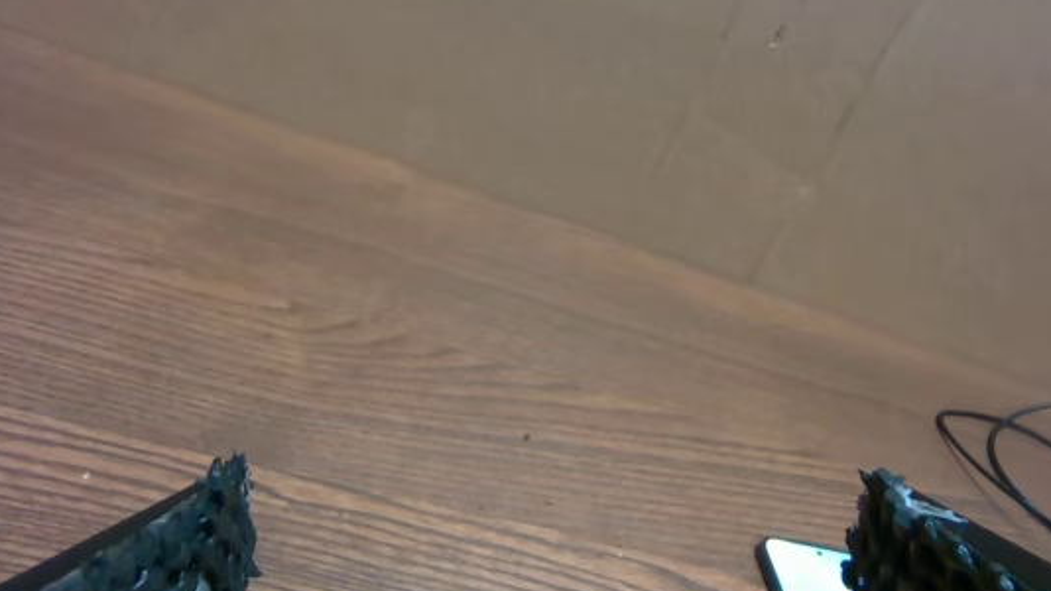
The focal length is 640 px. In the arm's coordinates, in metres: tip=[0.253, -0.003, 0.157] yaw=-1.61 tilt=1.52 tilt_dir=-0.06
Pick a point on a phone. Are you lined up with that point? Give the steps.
Phone: pixel (805, 588)
Going straight down, the gripper lands: below the image
Offset right in the image ≈ 0.203 m
Offset up in the image ≈ 0.145 m
Image right, in the arm's axes = (cos(yaw), sin(yaw)) = (cos(-1.61), sin(-1.61)) = (-0.039, -0.999)
Image up, in the arm's axes = (-sin(yaw), cos(yaw)) = (0.999, -0.039)
Move = offset right * image right + offset up * image up = 0.203 * (-0.039, -0.999) + 0.145 * (0.999, -0.039) = (0.137, -0.208) m
Target = tip + move = (0.253, -0.003) + (0.137, -0.208) = (0.390, -0.211) m
Distance to move = sqrt(0.137^2 + (-0.208)^2) = 0.249 m
Lined up (within 0.02 m)? 0.249 >= 0.02, so no
